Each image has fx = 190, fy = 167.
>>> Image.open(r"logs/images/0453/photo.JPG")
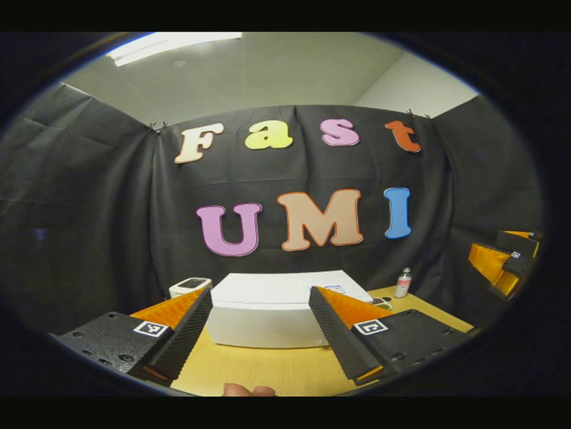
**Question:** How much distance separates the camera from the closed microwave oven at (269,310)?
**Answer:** 405 millimeters.

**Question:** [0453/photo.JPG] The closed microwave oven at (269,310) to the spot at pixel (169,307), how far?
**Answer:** 370 millimeters.

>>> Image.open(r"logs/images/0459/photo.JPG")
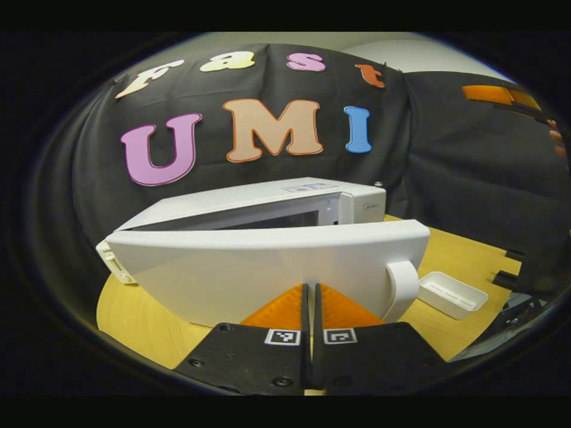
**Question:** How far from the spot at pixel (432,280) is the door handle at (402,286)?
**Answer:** 280 millimeters.

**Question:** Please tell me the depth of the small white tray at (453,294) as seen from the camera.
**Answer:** 226 millimeters.

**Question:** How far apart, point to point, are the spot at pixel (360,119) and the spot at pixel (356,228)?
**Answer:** 838 millimeters.

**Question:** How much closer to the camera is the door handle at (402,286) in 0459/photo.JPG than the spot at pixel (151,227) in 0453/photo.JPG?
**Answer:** 694 millimeters.

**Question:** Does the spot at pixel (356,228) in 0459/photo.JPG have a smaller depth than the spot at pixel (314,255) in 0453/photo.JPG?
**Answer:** Yes.

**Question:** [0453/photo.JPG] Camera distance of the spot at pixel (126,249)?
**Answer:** 642 millimeters.

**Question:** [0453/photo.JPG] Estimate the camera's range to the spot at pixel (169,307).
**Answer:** 93 millimeters.

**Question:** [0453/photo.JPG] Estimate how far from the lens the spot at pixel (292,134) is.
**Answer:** 851 millimeters.

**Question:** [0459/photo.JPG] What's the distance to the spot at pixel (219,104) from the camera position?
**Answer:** 529 millimeters.

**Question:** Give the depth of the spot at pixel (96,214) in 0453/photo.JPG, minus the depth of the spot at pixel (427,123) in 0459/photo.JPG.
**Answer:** -257 millimeters.

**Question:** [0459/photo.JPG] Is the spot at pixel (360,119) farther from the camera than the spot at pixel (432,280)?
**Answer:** Yes.

